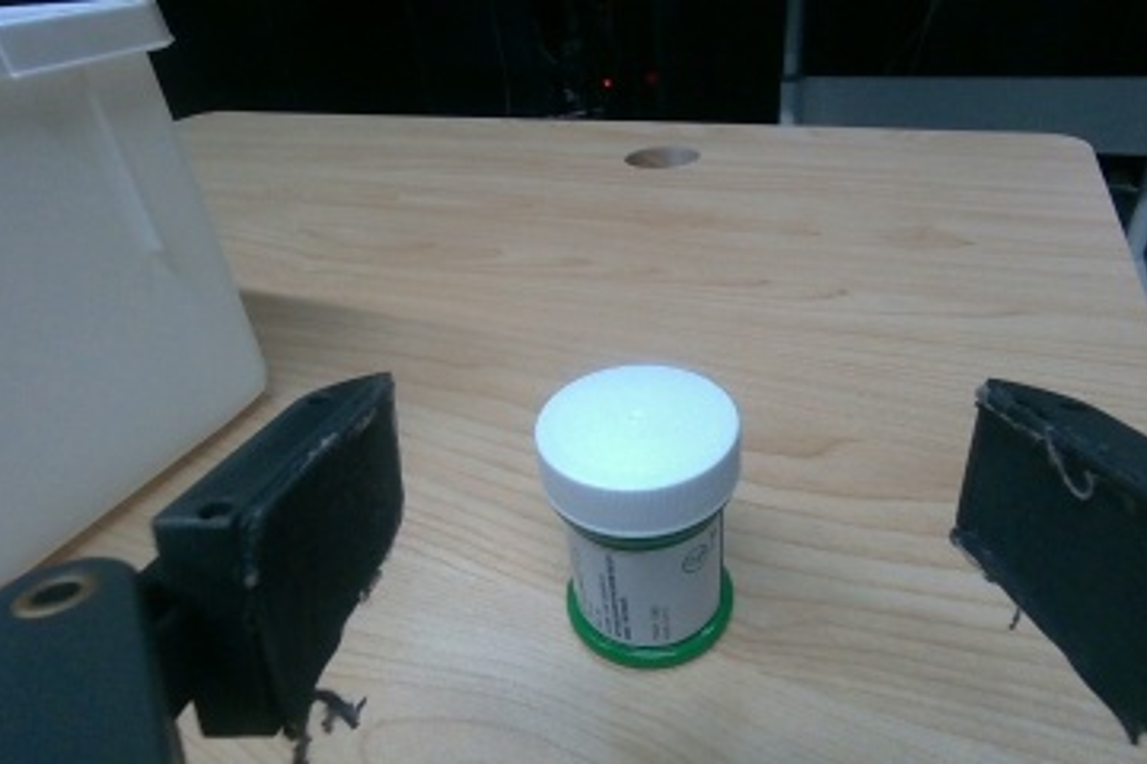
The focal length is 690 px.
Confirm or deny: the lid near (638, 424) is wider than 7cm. No
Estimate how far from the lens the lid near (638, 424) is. Its depth is about 13.5cm.
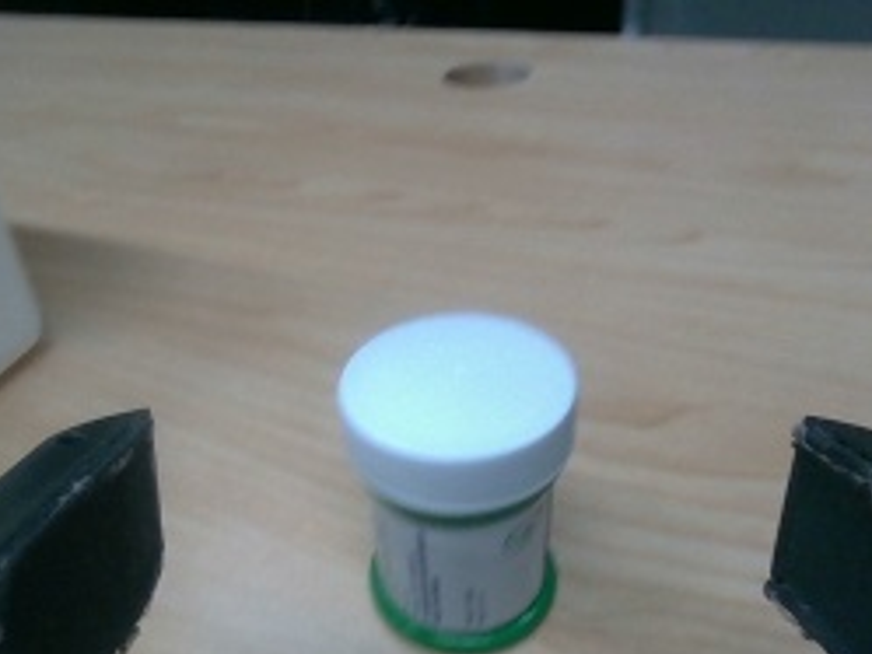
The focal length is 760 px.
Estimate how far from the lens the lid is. Its depth is about 12.9cm.
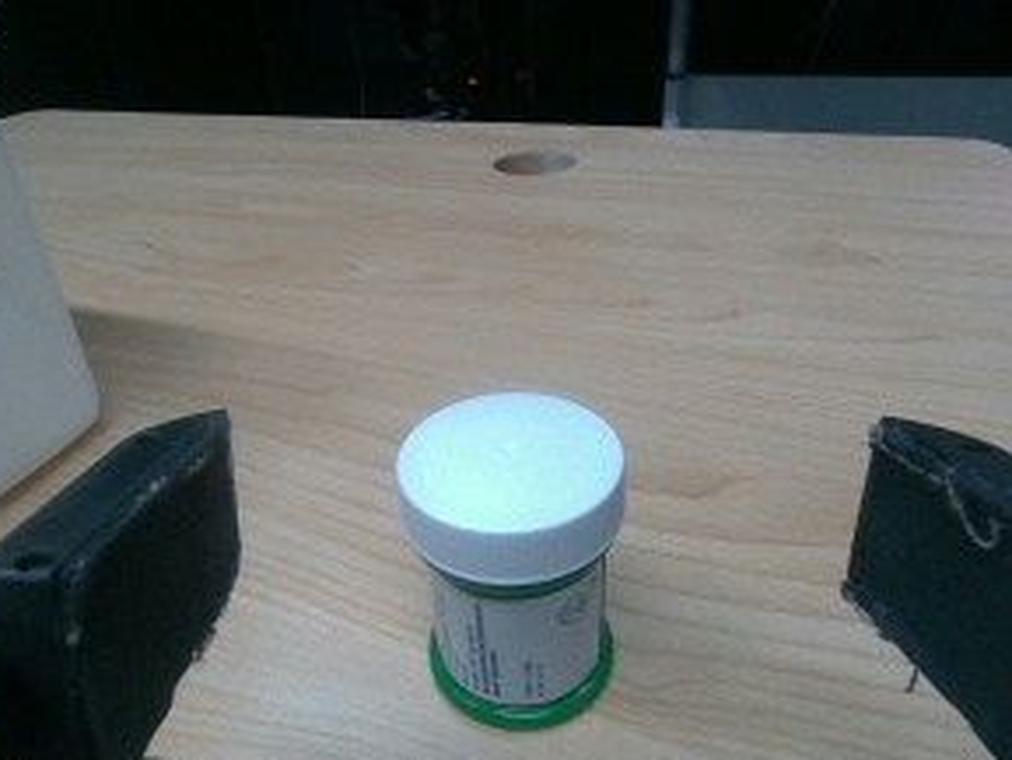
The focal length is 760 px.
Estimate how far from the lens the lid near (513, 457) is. Its depth is about 13.4cm.
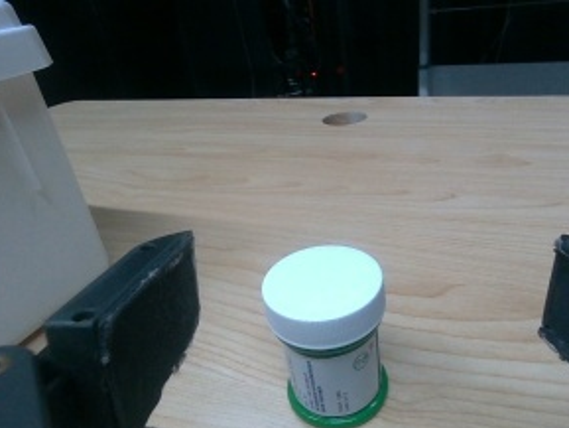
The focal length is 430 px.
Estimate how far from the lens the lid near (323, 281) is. Its depth is about 14.0cm.
